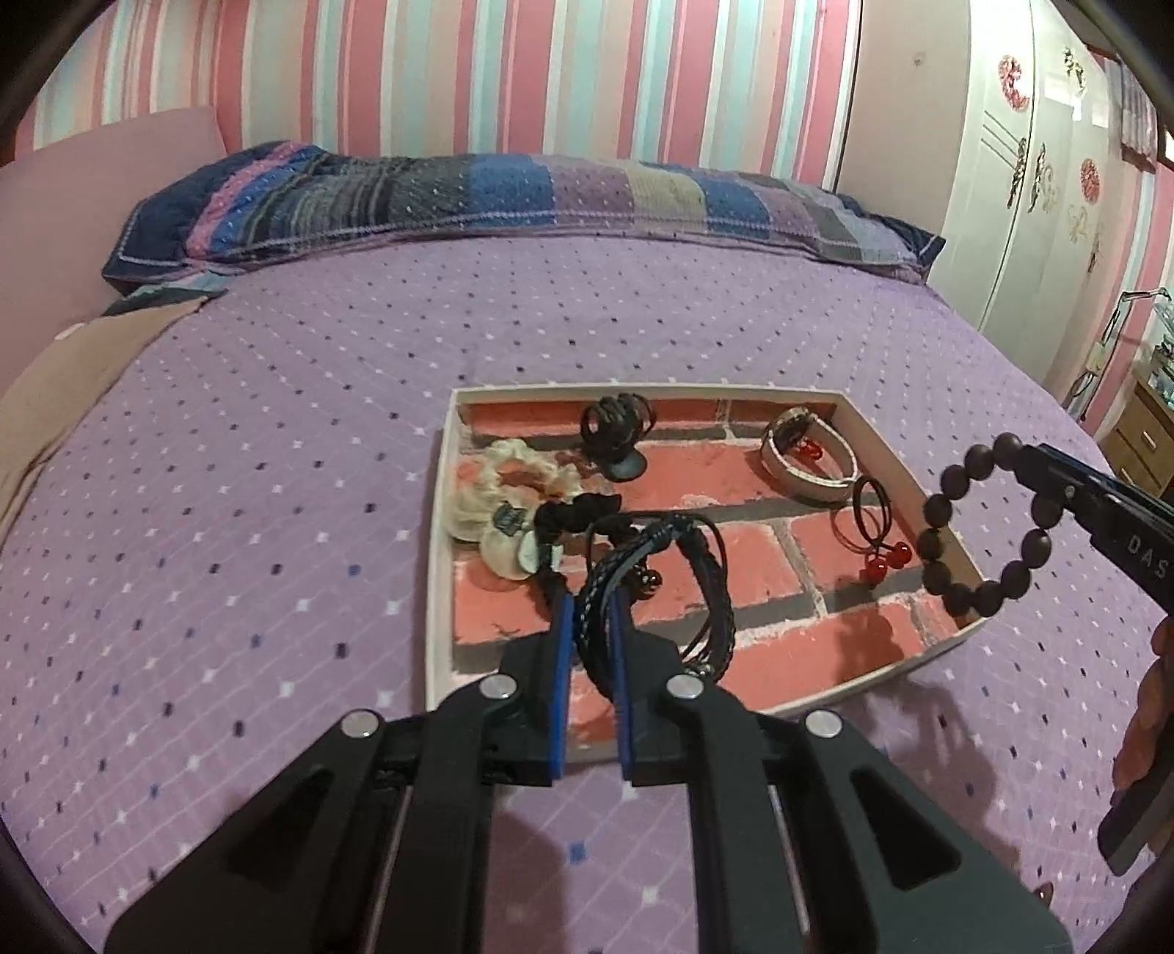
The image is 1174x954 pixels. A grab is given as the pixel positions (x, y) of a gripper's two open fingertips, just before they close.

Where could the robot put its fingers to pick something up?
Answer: [[565, 436], [664, 451]]

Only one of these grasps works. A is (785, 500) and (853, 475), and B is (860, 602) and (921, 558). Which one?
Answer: A

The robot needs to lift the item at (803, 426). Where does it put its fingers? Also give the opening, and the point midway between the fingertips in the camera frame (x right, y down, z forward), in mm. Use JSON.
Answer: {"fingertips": [[744, 425], [802, 467]], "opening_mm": 58, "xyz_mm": [140, -27, 324]}

